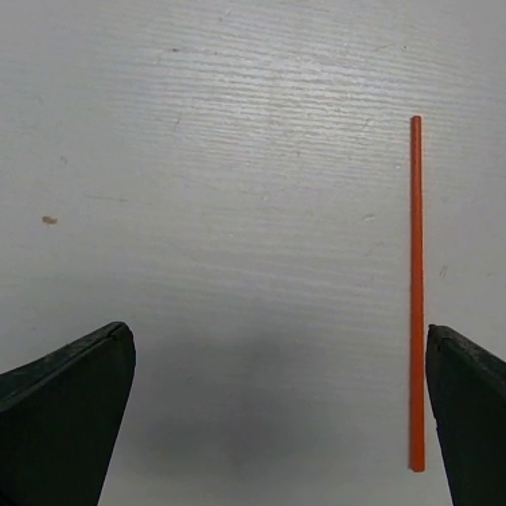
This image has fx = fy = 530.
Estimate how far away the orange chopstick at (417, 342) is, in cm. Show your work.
True span ~ 18.9 cm
Edge pixels: (417, 116), (417, 471)
Span in the image = 471 - 116 = 355 px
Depth = focal length * true span / span in the image = 530 * 18.9 / 355 = 28.2 cm
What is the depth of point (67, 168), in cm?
25.2
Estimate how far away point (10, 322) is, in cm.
25.9
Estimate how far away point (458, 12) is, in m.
0.260
